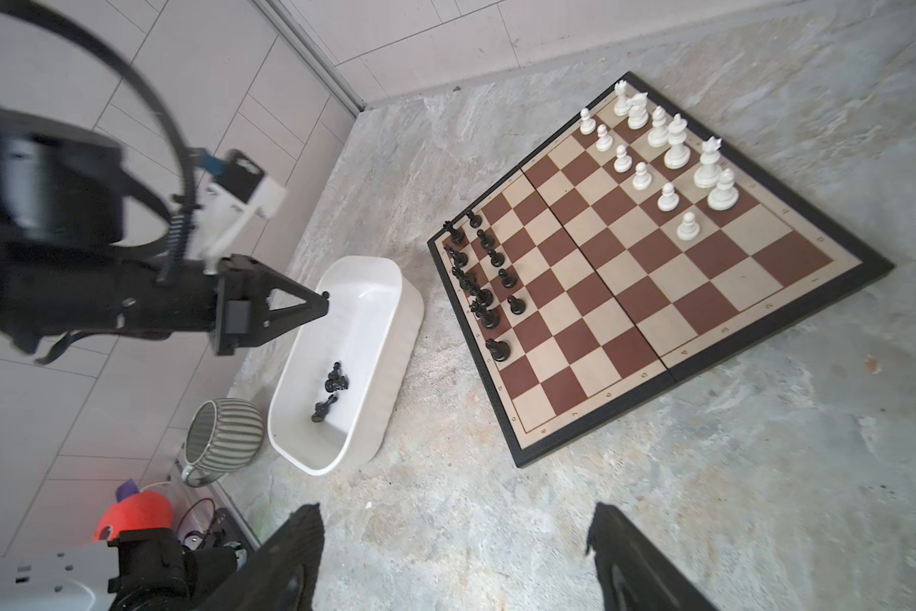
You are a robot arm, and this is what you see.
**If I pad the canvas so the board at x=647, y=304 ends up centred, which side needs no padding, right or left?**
left

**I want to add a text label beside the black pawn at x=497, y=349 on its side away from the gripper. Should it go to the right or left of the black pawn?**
right

